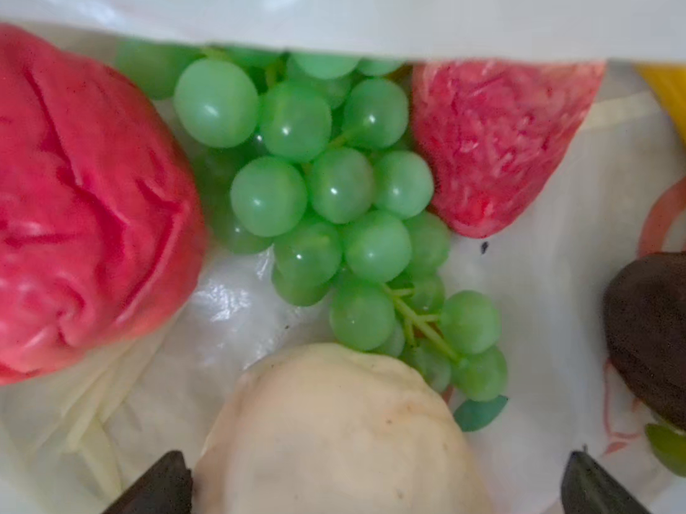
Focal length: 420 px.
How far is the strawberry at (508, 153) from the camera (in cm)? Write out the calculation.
True span: about 4.7 cm
Endpoints: (508, 62), (508, 225)
Span in the image = 225 - 62 = 163 px
Depth = focal length * true span / span in the image = 420 * 4.7 / 163 = 12.1 cm
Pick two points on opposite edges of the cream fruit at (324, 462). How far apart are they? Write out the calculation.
True span: about 6.4 cm
Endpoints: (197, 462), (476, 462)
Span in the image = 476 - 197 = 279 px
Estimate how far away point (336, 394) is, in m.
0.094
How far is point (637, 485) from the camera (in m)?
0.161
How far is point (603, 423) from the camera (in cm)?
15.9
